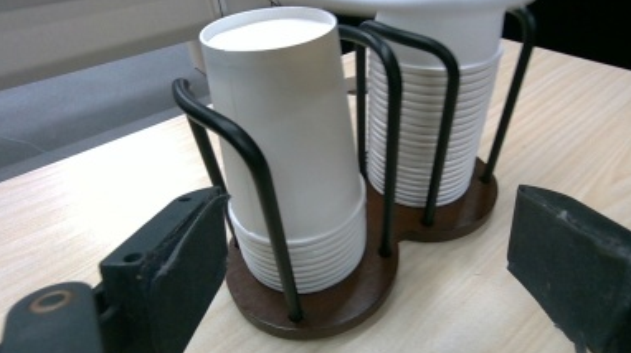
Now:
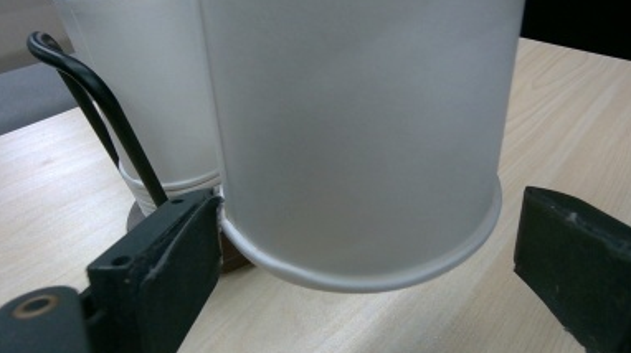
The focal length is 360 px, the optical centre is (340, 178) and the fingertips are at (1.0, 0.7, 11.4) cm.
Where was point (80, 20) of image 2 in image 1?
[233, 74]
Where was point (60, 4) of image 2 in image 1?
[212, 55]
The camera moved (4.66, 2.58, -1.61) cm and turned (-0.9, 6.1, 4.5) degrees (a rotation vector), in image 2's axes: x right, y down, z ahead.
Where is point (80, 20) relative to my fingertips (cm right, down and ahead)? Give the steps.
Match in image 1: (233, 74)
Lens distortion: small
With the camera's turn undone = (233, 74) rotated by (0.9, -6.1, -4.5) degrees = (181, 74)
Parallax in x = 181 − 80 = 101 px
Pixels from centre = 181 − 340 = -159 px
Depth = (focal length × move right − pixels from centre × move ahead) / parallax = (360 × 4.66 − (-159) × (-1.61)) / 101 = (1677.6 − 255.99) / 101 = 1421.61 / 101 = 14.1 cm
Right of the camera ≈ -10.3 cm
Down from the camera ≈ -6.3 cm
Offset = (right, down, depth) − fingertips = (-10.3, -6.3, 14.1) − (1.0, 0.7, 11.4) = (-11.3, -7.0, 2.7) cm
Would the fingertips close on that exact spot? no
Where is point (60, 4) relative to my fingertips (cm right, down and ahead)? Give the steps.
Match in image 1: (212, 55)
Lens distortion: small
With the camera's turn undone = (212, 55) rotated by (0.9, -6.1, -4.5) degrees = (156, 55)
Parallax in x = 156 − 60 = 96 px
Pixels from centre = 156 − 340 = -184 px
Depth = (focal length × move right − pixels from centre × move ahead) / parallax = (360 × 4.66 − (-184) × (-1.61)) / 96 = (1677.6 − 296.24) / 96 = 1381.36 / 96 = 14.4 cm
Right of the camera ≈ -11.3 cm
Down from the camera ≈ -7.1 cm
Offset = (right, down, depth) − fingertips = (-11.3, -7.1, 14.4) − (1.0, 0.7, 11.4) = (-12.3, -7.8, 3.0) cm
Would the fingertips close on that exact spot? no
